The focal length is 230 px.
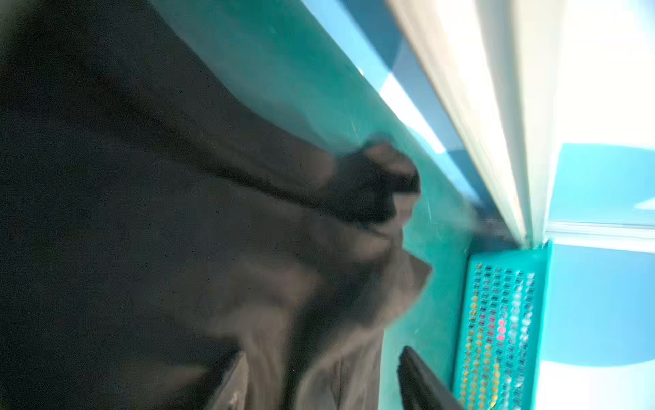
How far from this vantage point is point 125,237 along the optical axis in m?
0.069

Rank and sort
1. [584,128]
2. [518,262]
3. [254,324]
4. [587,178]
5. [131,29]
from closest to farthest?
1. [131,29]
2. [254,324]
3. [584,128]
4. [587,178]
5. [518,262]

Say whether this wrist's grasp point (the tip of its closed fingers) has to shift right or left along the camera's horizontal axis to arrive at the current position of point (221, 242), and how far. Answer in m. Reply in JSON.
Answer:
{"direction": "left", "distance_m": 0.038}

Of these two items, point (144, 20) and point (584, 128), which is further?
point (584, 128)

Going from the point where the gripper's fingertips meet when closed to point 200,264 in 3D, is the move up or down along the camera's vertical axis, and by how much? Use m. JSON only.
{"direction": "up", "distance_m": 0.033}

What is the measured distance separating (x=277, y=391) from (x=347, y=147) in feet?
0.400

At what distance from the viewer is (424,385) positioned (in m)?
0.070

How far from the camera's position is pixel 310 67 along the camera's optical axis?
0.372 feet

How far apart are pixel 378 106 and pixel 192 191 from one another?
12.9cm

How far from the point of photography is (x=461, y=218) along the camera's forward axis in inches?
13.18

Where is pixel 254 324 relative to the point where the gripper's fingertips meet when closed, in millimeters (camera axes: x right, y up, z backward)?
(-29, 6, -3)

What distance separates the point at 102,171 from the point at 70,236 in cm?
1.8

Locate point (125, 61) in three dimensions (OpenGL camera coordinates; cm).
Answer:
(-5.8, 4.0, -6.6)

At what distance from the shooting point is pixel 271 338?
0.335ft

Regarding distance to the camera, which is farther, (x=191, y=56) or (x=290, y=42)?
(x=290, y=42)

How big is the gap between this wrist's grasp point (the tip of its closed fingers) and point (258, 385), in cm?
3.4

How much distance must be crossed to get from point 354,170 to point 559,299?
1.990ft

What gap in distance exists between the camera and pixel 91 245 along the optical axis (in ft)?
0.211

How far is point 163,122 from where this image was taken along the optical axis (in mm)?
74

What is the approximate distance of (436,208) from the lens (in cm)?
25.5

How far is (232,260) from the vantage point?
8.9 centimetres

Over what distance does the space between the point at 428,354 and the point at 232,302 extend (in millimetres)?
279

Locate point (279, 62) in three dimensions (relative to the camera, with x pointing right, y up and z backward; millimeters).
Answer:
(-20, 61, -101)

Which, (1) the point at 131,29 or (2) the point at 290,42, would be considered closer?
(1) the point at 131,29

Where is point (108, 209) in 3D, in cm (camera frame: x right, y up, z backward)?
(-6.3, 0.0, -6.6)

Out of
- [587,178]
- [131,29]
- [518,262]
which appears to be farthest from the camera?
[518,262]

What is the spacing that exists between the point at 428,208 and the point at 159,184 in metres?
0.233
